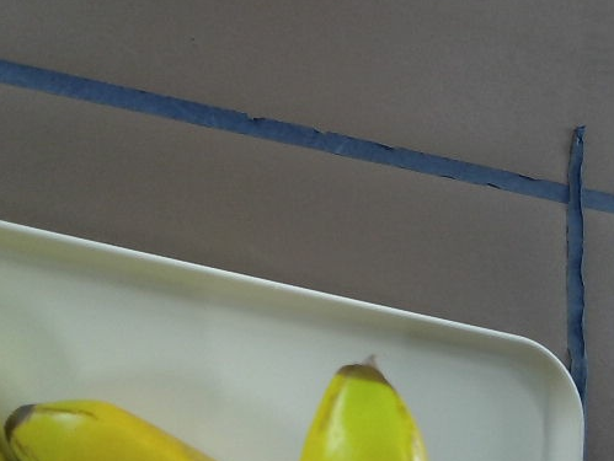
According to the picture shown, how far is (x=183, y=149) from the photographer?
0.241 metres

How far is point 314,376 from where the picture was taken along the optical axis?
22.9 centimetres

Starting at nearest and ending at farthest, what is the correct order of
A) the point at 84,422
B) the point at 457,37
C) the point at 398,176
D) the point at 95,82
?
the point at 84,422 → the point at 95,82 → the point at 398,176 → the point at 457,37

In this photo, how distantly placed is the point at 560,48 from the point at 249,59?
17.0 centimetres

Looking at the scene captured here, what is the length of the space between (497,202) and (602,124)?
8.2 centimetres

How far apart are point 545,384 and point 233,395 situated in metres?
0.137

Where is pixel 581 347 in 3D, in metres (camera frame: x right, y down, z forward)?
(0.129, 0.055, 0.267)

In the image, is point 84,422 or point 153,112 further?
point 153,112

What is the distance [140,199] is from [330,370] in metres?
0.103

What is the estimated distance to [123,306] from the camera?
21.8 cm

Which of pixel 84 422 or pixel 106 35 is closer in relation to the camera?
pixel 84 422

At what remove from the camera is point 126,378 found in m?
0.212

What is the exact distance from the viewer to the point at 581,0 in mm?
319

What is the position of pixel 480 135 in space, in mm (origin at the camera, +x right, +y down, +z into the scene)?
(85, -46, 280)

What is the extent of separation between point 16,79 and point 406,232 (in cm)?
17.4

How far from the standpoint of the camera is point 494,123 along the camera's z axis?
11.20 inches

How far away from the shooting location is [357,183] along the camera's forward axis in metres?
0.258

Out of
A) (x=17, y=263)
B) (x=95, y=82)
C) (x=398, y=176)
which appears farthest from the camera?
(x=398, y=176)

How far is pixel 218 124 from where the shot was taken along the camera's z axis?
0.813 ft

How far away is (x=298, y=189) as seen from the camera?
0.819 feet

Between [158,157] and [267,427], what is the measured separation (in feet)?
0.384

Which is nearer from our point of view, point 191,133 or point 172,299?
point 172,299

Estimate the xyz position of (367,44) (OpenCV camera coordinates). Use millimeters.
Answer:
(29, -89, 277)
